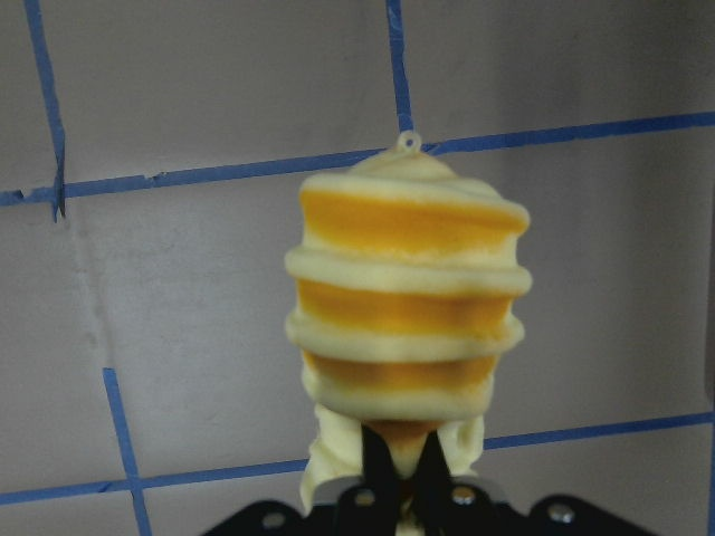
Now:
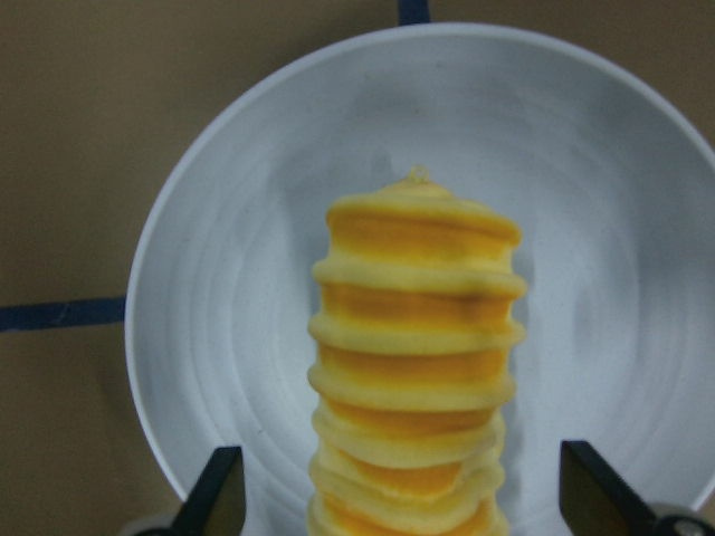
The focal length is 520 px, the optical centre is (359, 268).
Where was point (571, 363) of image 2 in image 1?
[146, 230]
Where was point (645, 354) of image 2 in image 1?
[182, 224]
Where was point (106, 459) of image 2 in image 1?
out of view
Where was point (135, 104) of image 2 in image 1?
out of view
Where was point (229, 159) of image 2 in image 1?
out of view
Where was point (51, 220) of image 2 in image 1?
out of view
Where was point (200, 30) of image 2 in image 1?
out of view
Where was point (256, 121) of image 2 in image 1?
out of view
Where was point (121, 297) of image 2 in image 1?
out of view
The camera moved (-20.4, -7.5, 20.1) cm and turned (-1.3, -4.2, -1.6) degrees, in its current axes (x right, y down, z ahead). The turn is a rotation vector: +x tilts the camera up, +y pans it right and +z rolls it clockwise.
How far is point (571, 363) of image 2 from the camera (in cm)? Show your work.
Match in image 1: (146, 230)
Lens distortion: small
Without the rotation = (146, 230) rotated by (1.3, 4.2, 1.6) degrees = (190, 214)
Disparity in x = 190 - 571 = -381 px
Pixels from centre = 190 - 359 = -169 px
Depth = (focal length × move right - pixels from centre × move ahead) / disparity = (520 × (-20.4) - (-169) × 20.1) / (-381) = (-10608 - (-3396.9)) / (-381) = -7211.1 / (-381) = 18.9 cm
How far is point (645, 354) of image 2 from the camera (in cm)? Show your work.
Match in image 1: (182, 224)
Lens distortion: small
Without the rotation = (182, 224) rotated by (1.3, 4.2, 1.6) degrees = (225, 209)
Disparity in x = 225 - 645 = -420 px
Pixels from centre = 225 - 359 = -134 px
Depth = (focal length × move right - pixels from centre × move ahead) / disparity = (520 × (-20.4) - (-134) × 20.1) / (-420) = (-10608 - (-2693.4)) / (-420) = -7914.6 / (-420) = 18.8 cm
